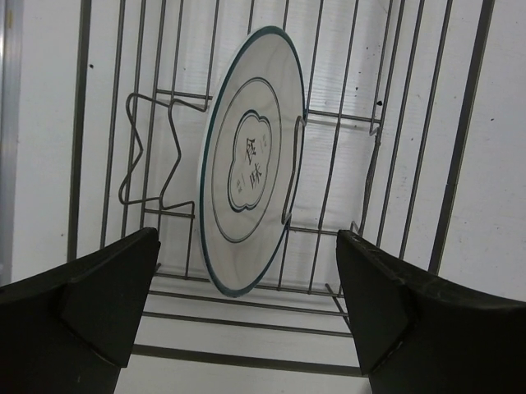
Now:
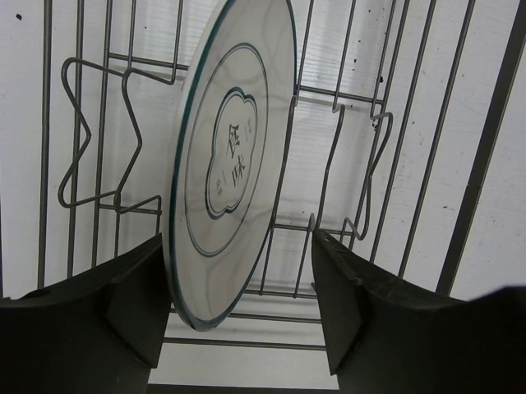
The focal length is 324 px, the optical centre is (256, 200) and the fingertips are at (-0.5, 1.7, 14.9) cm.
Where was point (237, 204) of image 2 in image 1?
[256, 204]
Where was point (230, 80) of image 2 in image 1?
[246, 105]
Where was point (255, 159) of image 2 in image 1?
[271, 169]
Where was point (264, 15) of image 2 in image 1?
[271, 55]
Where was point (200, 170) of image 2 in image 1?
[223, 170]
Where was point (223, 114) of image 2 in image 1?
[241, 130]
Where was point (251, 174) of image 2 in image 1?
[268, 181]
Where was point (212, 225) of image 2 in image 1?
[234, 217]
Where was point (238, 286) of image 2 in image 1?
[261, 267]
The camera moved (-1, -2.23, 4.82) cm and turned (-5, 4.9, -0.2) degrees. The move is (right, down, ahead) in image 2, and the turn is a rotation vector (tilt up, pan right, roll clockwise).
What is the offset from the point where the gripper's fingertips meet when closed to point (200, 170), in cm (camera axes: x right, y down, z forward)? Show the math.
In image 1: (223, 170)
Lens distortion: small
Corrected for the turn = (223, 170) rotated by (5, -4.9, 0.2) degrees = (194, 140)
Parallax in y = 140 − 170 = -30 px
Pixels from centre = 140 − 200 = -60 px
Depth = (focal length × move down − pixels from centre × move ahead) ÷ parallax = (324 × (-2.23) − (-60) × 4.82) ÷ (-30) = (-722.52 − (-289.2)) ÷ (-30) = -433.32 ÷ (-30) = 14.4 cm
Right of the camera = (x − centre x) × depth ÷ focal length = (200 − 256) × 14.4 ÷ 324 = -2.5 cm
Down from the camera = (y − centre y) × depth ÷ focal length = (170 − 200) × 14.4 ÷ 324 = -1.3 cm
From the fingertips = (right, down, depth) − fingertips = (-2.5, -1.3, 14.4) − (-0.5, 1.7, 14.9) = (-2.0, -3.0, -0.5) cm
Between the fingers? no
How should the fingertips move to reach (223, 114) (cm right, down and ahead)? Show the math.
In image 1: (241, 130)
Lens distortion: small
Corrected for the turn = (241, 130) rotated by (5, -4.9, 0.2) degrees = (213, 99)
Parallax in y = 99 − 114 = -15 px
Pixels from centre = 99 − 200 = -101 px
Depth = (focal length × move down − pixels from centre × move ahead) ÷ parallax = (324 × (-2.23) − (-101) × 4.82) ÷ (-15) = (-722.52 − (-486.82)) ÷ (-15) = -235.7 ÷ (-15) = 15.7 cm
Right of the camera = (x − centre x) × depth ÷ focal length = (223 − 256) × 15.7 ÷ 324 = -1.6 cm
Down from the camera = (y − centre y) × depth ÷ focal length = (114 − 200) × 15.7 ÷ 324 = -4.2 cm
From the fingertips = (right, down, depth) − fingertips = (-1.6, -4.2, 15.7) − (-0.5, 1.7, 14.9) = (-1.1, -5.9, 0.8) cm
Between the fingers? no
